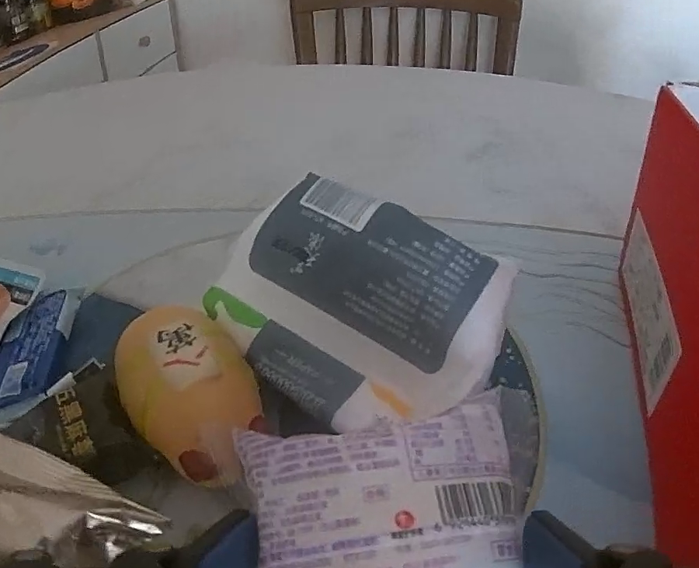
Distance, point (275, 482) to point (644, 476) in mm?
142 mm
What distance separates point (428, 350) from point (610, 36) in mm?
1111 mm
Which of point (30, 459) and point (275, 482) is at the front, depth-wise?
point (275, 482)
